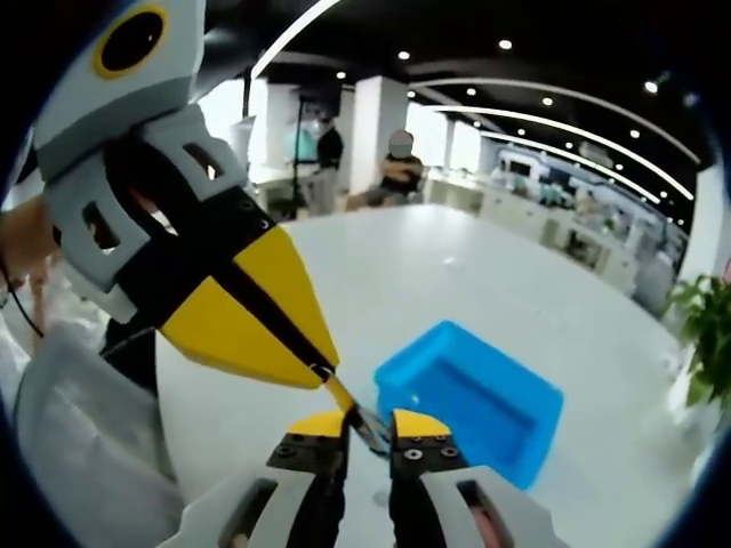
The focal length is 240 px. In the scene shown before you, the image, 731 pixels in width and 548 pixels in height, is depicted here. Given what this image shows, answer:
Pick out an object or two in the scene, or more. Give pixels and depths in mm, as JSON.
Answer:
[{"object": "container", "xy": [480, 399], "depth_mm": 236}, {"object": "tweezers", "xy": [348, 403], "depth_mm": 86}]

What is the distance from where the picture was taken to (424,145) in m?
3.913

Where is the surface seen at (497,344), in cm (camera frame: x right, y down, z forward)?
(19.2, 7.9, 31.9)

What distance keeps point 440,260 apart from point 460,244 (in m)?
0.159

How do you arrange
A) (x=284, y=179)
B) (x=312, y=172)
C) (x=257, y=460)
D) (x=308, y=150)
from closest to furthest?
(x=257, y=460) → (x=308, y=150) → (x=284, y=179) → (x=312, y=172)

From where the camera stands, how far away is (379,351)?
0.299m

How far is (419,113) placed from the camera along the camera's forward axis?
11.567 ft

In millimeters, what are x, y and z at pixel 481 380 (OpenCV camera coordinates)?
(132, 105, 248)

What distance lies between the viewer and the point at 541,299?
43.7 cm

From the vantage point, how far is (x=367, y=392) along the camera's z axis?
0.245 m

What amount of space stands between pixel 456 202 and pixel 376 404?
318.9 cm

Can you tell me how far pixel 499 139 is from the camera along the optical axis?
160.22 inches

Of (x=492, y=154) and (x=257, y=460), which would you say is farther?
(x=492, y=154)

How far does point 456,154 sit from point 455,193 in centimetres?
233.6

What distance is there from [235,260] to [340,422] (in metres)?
0.070

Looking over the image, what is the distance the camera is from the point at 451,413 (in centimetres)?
22.1

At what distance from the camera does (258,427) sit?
193 mm

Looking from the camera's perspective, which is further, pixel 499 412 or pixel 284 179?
pixel 284 179
